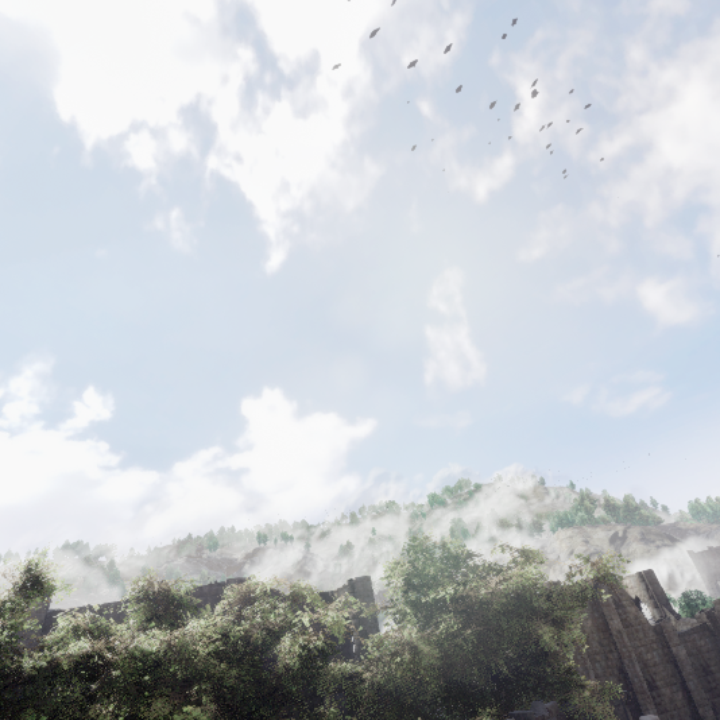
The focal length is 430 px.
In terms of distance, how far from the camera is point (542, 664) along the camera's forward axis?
56.3ft

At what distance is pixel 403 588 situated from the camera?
748 inches

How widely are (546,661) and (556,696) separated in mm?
1392

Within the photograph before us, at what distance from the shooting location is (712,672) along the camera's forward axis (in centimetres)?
3586

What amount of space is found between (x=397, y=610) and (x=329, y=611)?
27.2 ft

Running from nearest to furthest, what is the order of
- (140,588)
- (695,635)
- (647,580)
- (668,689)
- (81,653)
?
1. (81,653)
2. (140,588)
3. (668,689)
4. (695,635)
5. (647,580)

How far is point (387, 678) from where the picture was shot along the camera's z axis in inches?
710

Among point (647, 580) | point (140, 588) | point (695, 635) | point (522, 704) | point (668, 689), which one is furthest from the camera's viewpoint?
point (647, 580)

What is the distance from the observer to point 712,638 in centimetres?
3738

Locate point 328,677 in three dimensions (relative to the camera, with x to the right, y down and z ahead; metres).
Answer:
(-1.19, 12.28, 16.76)

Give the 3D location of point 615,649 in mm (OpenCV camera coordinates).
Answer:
(21135, 24003, 35515)

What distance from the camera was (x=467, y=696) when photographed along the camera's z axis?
1795 cm

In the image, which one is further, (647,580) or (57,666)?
(647,580)

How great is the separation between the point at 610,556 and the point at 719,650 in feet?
99.2

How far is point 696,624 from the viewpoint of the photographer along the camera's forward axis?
39228 millimetres

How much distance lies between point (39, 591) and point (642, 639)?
4450 centimetres

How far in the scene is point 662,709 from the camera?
33.7m

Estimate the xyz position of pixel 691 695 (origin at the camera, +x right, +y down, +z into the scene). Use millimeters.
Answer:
(26523, 26932, 34362)

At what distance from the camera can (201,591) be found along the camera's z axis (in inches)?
916

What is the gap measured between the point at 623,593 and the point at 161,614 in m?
39.9

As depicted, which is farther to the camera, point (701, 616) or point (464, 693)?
point (701, 616)

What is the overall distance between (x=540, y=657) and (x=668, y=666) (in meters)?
29.6

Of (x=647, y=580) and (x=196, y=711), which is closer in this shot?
(x=196, y=711)
